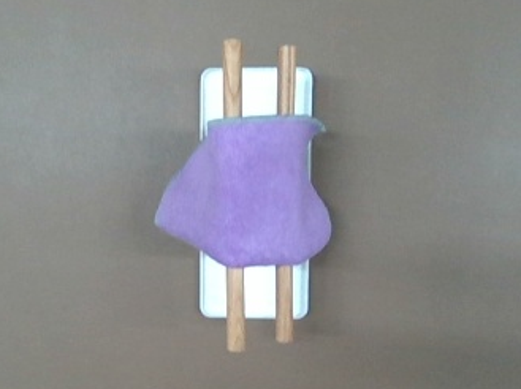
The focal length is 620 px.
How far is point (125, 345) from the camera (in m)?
0.614
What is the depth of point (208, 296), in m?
0.597
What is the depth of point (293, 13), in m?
0.574
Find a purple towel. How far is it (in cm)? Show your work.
Location: (244, 204)
Endpoints: (164, 194), (314, 189)
Apparent span = √((314 − 164)² + (194 − 189)²) = 150 px
Actual span ≈ 12.1 cm
Distance from the camera = focal length × actual span ÷ apparent span = 620 × 12.1 ÷ 150 = 50.0 cm
